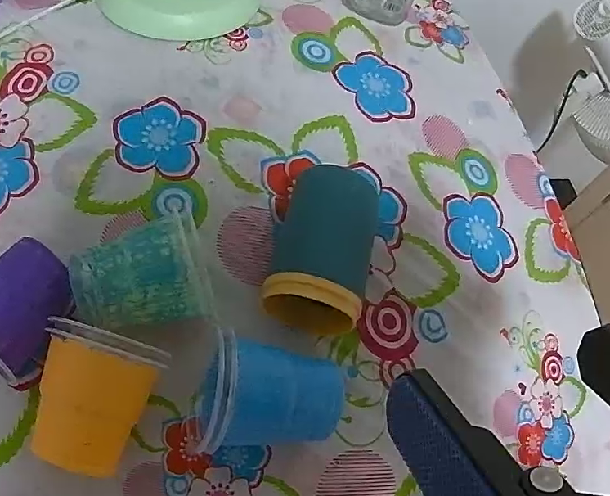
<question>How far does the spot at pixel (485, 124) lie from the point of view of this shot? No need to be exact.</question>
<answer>approximately 20 inches</answer>
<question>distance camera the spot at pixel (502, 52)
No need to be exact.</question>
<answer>approximately 33 inches</answer>
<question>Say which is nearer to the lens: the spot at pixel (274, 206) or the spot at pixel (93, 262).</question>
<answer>the spot at pixel (93, 262)</answer>
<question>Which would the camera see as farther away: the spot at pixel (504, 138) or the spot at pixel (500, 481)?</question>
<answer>the spot at pixel (504, 138)</answer>
